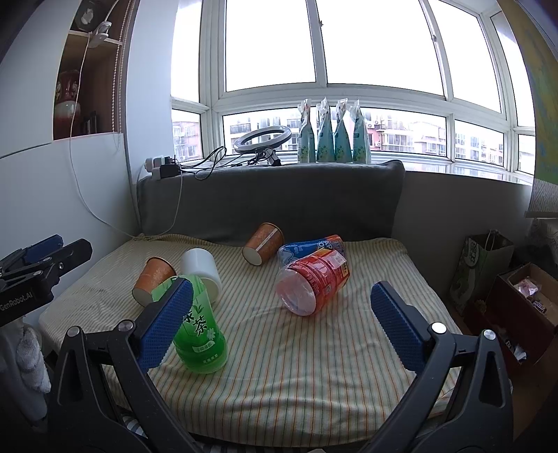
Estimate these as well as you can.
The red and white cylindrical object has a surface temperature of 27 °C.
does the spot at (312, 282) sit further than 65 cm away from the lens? no
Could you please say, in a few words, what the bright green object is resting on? The striped cover
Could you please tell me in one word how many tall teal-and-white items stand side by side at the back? Four
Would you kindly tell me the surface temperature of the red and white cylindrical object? 27 °C
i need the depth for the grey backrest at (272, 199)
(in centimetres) 55.8 cm
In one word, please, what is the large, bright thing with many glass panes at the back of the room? Window
